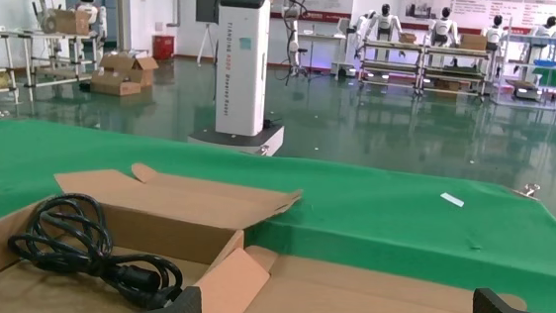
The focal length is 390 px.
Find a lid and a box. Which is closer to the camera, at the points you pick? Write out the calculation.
Lid: at (212, 203), depth ≈ 56.6 cm
Box: at (469, 42), depth ≈ 559.8 cm
Depths: 56.6 < 559.8
Closer: lid
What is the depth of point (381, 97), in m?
5.43
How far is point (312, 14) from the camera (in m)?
6.57
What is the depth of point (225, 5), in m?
2.44
